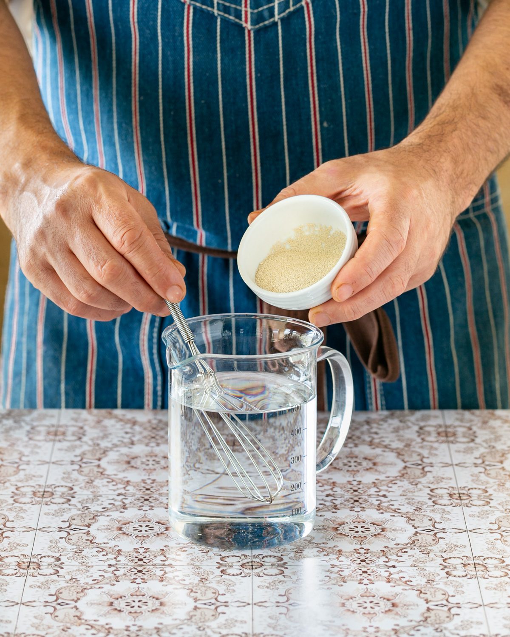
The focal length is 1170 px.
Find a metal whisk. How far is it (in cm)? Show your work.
Location: (233, 427)
Endpoints: (166, 301), (267, 502)
Span in pixels = √((267 - 166)² + (502 - 301)²) = 225 px
Actual span ≈ 13.3 cm
Distance from the camera = focal length × actual span / span in pixels = 1170 × 13.3 / 225 = 69.2 cm
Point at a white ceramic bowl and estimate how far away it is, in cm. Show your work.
Location: (280, 232)
Endpoints: (256, 294), (330, 200)
Span in pixels = √((330 - 256)² + (294 - 200)²) = 120 px
Actual span ≈ 7.7 cm
Distance from the camera = focal length × actual span / span in pixels = 1170 × 7.7 / 120 = 75.1 cm
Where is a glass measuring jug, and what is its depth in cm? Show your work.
Location: (261, 407)
Endpoints: (234, 547), (264, 316)
Span in pixels = √((264 - 234)² + (547 - 316)²) = 233 px
Actual span ≈ 13.9 cm
Distance from the camera = focal length × actual span / span in pixels = 1170 × 13.9 / 233 = 69.8 cm
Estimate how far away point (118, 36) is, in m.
0.901
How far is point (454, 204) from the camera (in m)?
0.815
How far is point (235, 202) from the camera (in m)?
0.924
